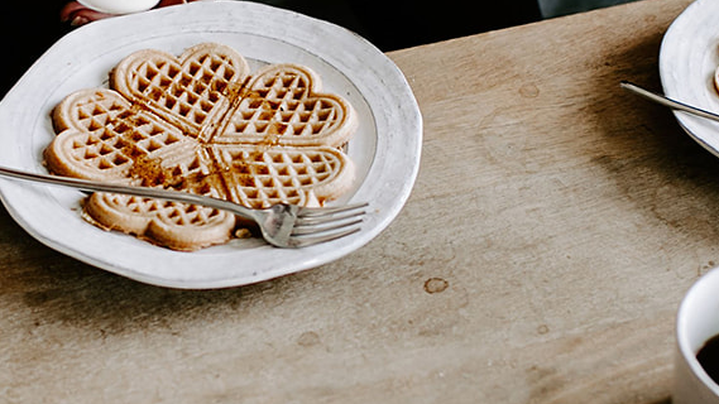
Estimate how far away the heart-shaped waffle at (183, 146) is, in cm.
88.6
